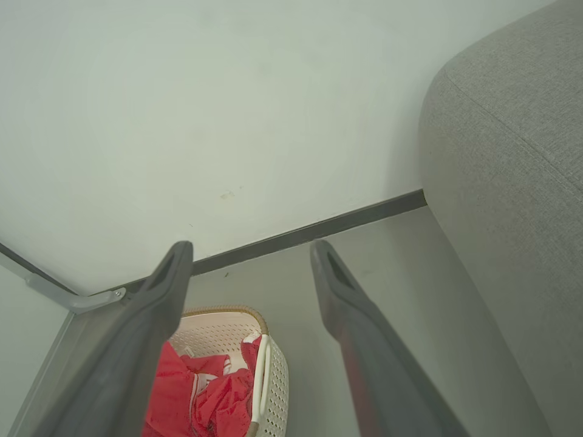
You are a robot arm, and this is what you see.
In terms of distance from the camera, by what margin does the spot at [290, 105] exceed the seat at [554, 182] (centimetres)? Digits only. 29.0
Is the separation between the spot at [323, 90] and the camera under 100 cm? Yes
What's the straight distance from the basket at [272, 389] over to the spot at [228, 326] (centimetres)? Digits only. 16.0
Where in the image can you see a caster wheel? Caster wheel not found
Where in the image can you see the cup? No cup in this image
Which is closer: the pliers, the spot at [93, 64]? Not visible
